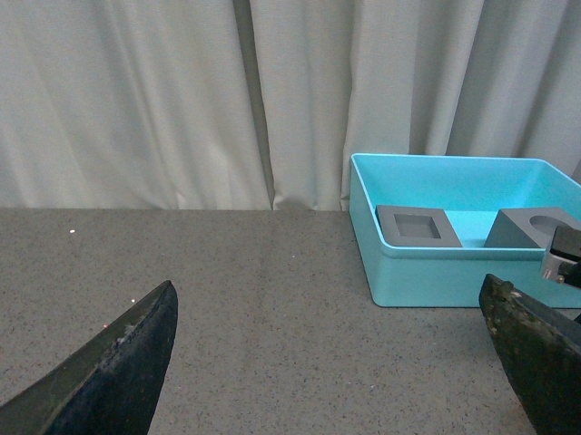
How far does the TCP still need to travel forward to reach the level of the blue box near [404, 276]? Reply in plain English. Measured along the approach axis, the fingertips are short of the blue box near [404, 276] by 24.3 cm.
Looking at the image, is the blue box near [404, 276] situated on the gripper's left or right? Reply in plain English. With respect to the fingers, the blue box near [404, 276] is located on the right.
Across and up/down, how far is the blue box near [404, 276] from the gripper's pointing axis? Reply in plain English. In the gripper's own frame, pointing the fingers straight at the blue box near [404, 276] calls for a shift of 11.9 cm right and 19.0 cm down.
